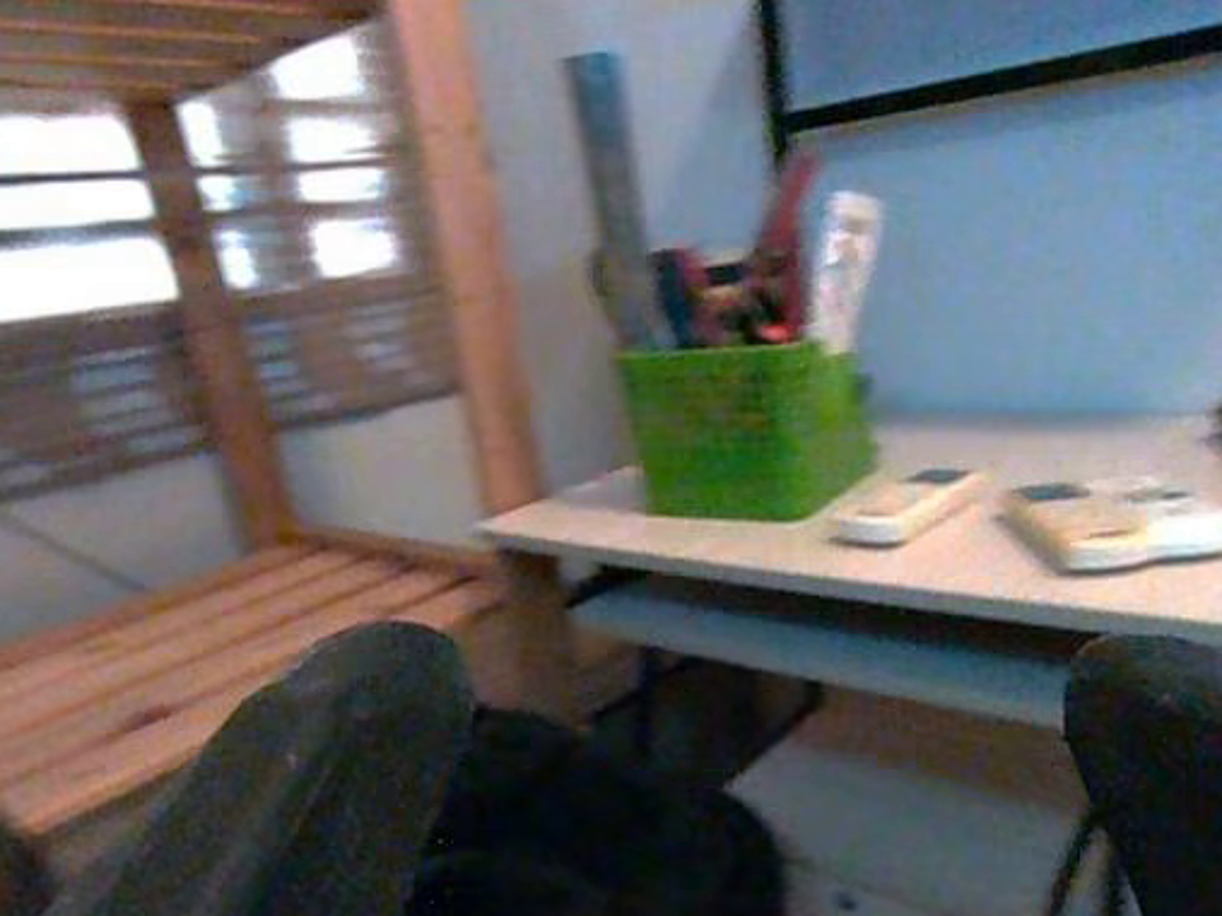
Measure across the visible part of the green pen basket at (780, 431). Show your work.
Physical size: about 17.1 cm
Opposite edges: (636, 440), (867, 427)
Size in the image = sqrt((867 - 636)^2 + (440 - 427)^2) = 231 px
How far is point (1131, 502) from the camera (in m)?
0.546
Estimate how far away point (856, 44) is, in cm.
85.6
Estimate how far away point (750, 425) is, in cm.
65.0
